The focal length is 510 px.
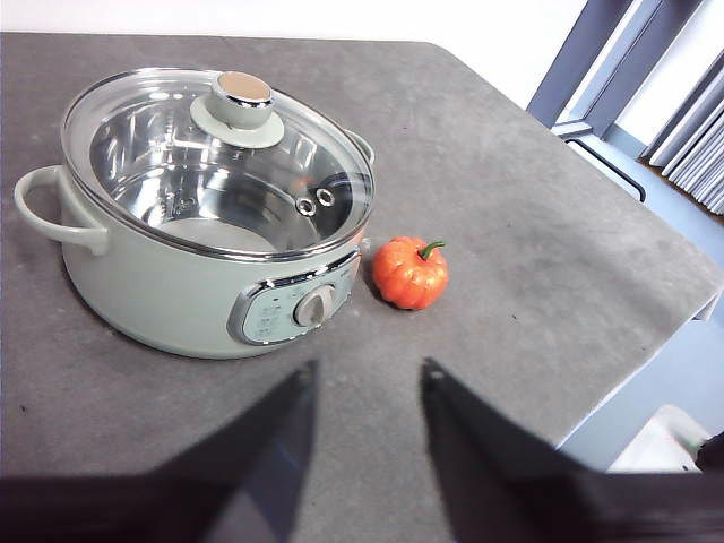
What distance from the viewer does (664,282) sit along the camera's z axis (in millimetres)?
770

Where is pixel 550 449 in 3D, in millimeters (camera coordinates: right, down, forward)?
(30, 30, 86)

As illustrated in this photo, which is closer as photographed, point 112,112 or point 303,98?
point 112,112

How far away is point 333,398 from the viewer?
44.6cm

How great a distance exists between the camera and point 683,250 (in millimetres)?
862

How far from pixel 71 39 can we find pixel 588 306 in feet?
2.57

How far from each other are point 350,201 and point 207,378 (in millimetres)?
192

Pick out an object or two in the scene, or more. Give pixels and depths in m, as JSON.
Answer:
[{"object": "pot", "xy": [171, 284], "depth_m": 0.354}]

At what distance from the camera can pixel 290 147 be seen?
0.50 meters

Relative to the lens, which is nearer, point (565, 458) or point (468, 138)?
point (565, 458)

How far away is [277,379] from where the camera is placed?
44.4 cm

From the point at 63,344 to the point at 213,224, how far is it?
182 millimetres

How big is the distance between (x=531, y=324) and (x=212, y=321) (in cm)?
38.1

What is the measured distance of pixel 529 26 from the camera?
1450mm

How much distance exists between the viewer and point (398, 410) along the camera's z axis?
46.0cm

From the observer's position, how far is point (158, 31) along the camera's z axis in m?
0.81

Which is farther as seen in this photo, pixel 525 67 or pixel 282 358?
pixel 525 67

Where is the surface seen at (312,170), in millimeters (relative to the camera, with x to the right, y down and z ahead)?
(-56, -99, 500)
